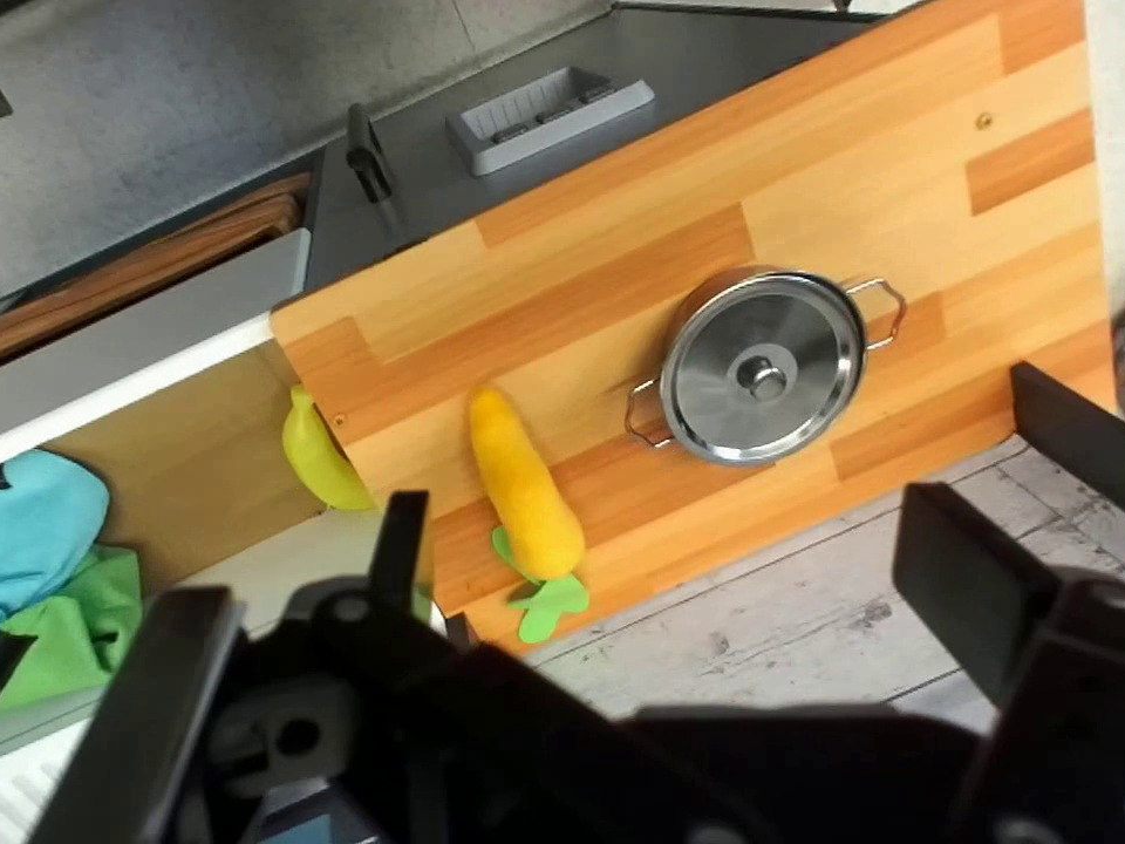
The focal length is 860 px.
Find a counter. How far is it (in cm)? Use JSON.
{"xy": [852, 175], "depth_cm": 40.1}
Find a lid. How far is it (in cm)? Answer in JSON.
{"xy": [762, 376], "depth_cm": 39.9}
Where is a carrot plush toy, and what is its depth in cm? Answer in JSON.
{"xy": [524, 499], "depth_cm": 41.3}
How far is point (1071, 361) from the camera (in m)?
0.462
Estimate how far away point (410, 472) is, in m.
0.437
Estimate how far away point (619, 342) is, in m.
0.422
